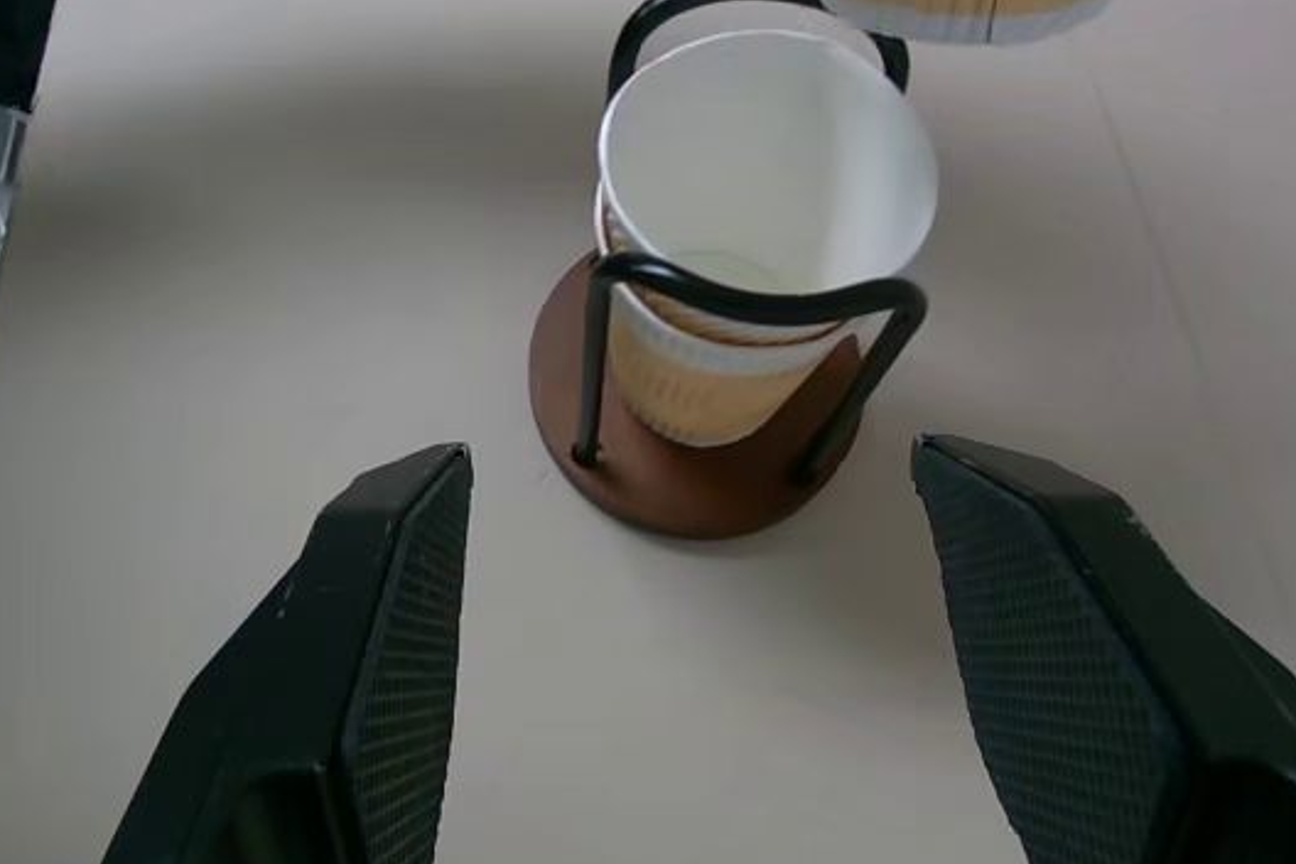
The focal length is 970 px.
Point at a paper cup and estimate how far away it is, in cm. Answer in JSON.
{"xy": [767, 160], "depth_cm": 24.5}
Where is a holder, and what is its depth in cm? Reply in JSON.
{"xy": [663, 489], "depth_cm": 28.4}
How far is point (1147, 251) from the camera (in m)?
0.341
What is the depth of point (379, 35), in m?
0.364
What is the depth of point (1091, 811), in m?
0.069
